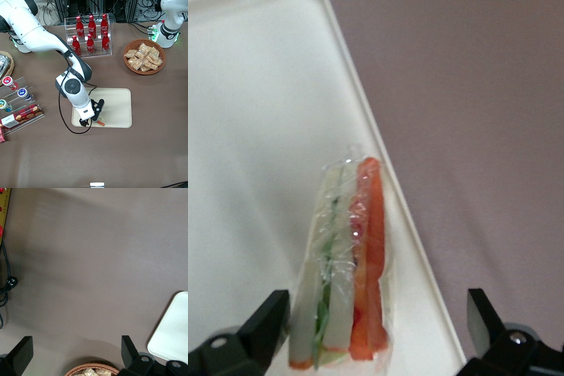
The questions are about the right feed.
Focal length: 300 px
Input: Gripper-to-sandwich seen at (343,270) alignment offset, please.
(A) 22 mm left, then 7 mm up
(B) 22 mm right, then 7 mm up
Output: A
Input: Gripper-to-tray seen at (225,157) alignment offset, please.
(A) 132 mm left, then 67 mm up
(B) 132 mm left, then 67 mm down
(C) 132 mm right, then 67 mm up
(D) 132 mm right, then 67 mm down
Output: A
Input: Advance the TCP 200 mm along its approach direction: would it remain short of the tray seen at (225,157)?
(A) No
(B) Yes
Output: A
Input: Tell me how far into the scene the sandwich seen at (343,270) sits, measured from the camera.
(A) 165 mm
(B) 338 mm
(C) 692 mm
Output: A
